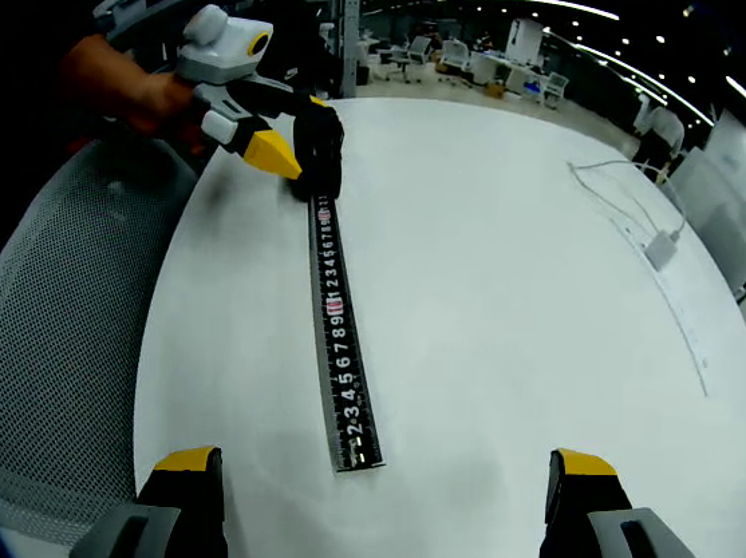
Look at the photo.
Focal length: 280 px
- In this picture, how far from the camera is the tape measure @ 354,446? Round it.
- I'd say 14 cm.
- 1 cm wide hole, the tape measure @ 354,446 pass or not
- No
